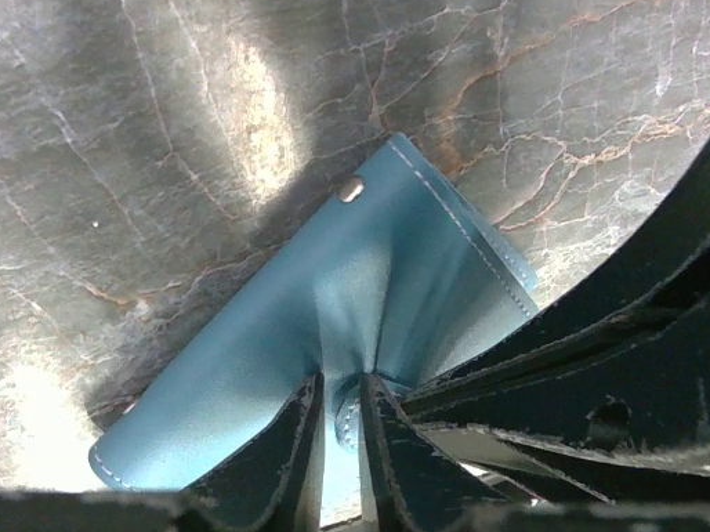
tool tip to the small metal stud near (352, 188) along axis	2.4 cm
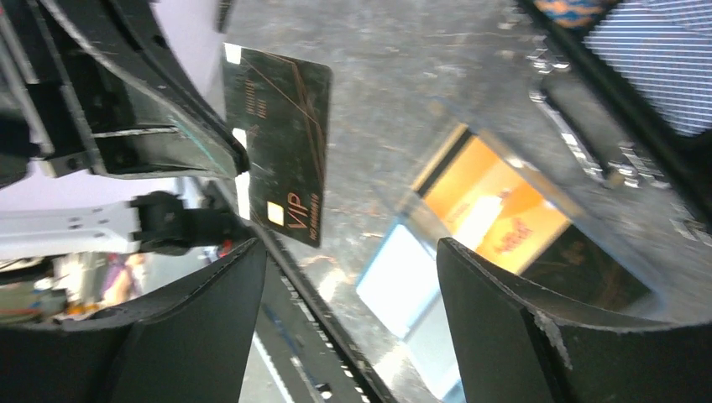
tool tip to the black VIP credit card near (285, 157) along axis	4.2 cm
